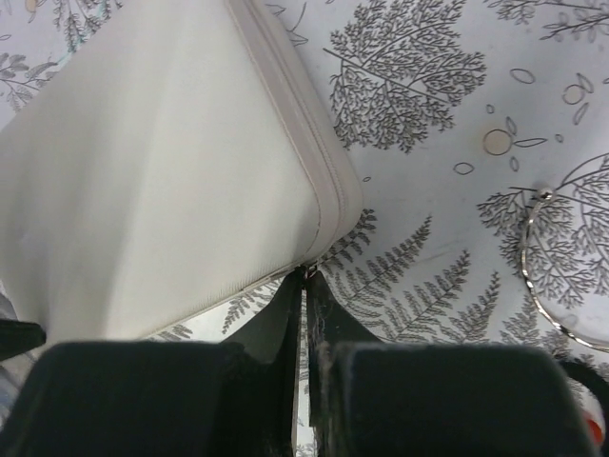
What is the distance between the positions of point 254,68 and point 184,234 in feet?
0.18

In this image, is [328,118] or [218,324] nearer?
[328,118]

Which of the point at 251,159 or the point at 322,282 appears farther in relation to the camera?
the point at 322,282

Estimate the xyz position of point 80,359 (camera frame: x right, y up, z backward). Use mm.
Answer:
(-21, -12, -34)

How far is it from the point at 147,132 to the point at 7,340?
107 mm

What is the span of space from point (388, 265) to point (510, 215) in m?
0.05

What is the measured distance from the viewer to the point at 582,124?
0.390ft

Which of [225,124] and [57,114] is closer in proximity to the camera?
[225,124]

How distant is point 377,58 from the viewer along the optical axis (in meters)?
0.14

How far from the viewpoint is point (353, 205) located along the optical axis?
142mm

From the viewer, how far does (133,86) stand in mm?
126

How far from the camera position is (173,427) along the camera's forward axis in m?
0.03

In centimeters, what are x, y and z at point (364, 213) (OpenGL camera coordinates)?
(2.3, 0.8, -14.9)

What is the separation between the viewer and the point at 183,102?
116 mm

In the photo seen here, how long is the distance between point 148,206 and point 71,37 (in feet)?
0.48

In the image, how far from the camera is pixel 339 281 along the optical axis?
0.512ft

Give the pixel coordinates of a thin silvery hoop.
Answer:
[532, 276]

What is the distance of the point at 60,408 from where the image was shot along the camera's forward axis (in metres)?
0.03
